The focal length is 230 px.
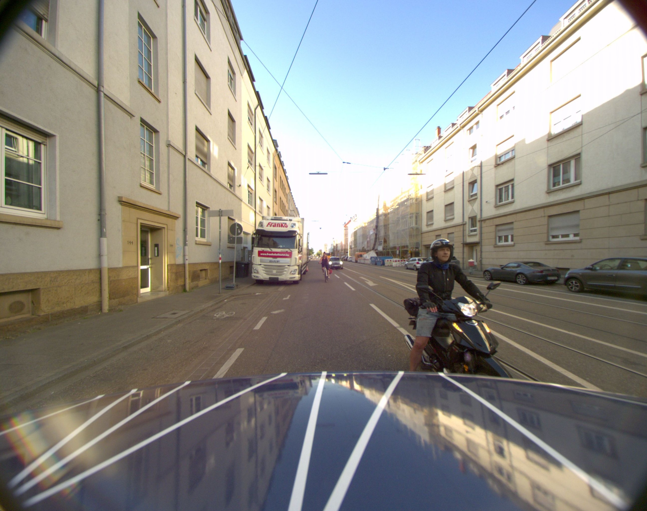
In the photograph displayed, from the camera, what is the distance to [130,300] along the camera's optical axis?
6456mm

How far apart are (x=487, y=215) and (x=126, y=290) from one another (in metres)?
23.9

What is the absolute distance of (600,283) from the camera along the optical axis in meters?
8.78

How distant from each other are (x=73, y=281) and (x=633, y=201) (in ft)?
68.0

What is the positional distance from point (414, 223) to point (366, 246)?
2556 cm

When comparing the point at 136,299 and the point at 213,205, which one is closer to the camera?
the point at 136,299

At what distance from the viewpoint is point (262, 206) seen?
23.4 m

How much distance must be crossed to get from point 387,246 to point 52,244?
1772 inches

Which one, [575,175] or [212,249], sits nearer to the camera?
[212,249]

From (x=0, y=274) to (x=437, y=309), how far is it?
269 inches

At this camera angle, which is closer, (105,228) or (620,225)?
(105,228)

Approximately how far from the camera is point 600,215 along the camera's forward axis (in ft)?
38.4

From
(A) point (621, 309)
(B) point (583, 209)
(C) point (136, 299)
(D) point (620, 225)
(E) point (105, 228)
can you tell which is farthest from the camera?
(B) point (583, 209)

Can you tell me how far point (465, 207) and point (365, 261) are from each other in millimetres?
25113

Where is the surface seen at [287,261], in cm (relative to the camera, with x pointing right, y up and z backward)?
(-190, -20, -1151)

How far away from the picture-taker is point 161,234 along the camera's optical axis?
781cm

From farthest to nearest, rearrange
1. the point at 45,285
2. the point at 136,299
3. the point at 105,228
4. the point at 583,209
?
1. the point at 583,209
2. the point at 136,299
3. the point at 105,228
4. the point at 45,285

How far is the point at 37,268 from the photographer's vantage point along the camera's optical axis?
4.32 meters

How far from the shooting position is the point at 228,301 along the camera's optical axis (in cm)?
817

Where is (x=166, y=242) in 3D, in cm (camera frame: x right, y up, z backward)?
(-561, 54, -805)

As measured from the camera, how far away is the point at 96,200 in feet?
17.6

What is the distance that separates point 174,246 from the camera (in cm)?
852

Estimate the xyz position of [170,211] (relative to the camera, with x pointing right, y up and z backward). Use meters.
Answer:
(-5.64, 1.68, -8.28)
